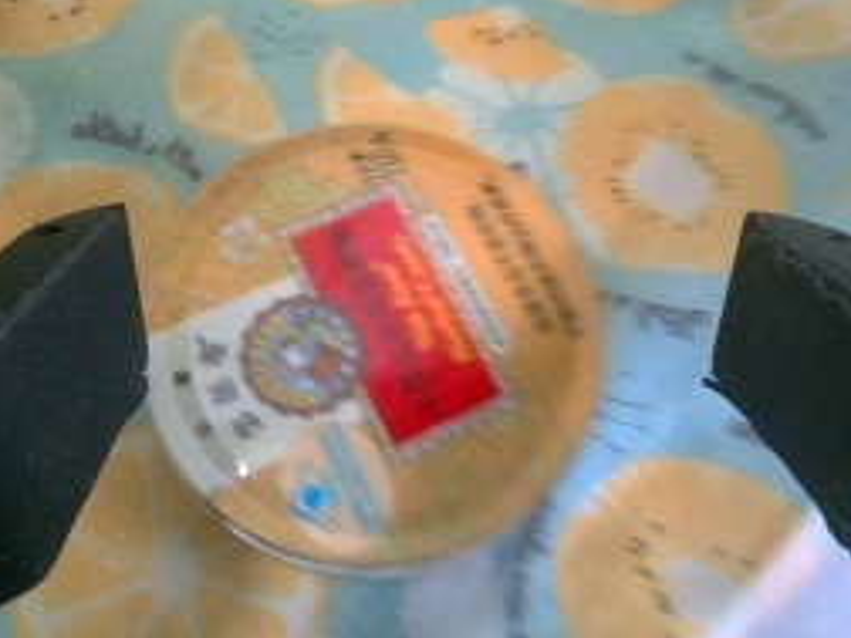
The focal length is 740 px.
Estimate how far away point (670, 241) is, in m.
0.14
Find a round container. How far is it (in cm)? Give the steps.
Location: (373, 359)
Opposite edges: (360, 125), (392, 570)
Size in the image = sqrt((392 - 360)^2 + (570 - 125)^2) = 446 px
True size ≈ 7.1 cm
Distance from the camera = focal length * true size / size in the image = 740 * 7.1 / 446 = 11.8 cm
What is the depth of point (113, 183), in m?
0.14
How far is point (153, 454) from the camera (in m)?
0.12
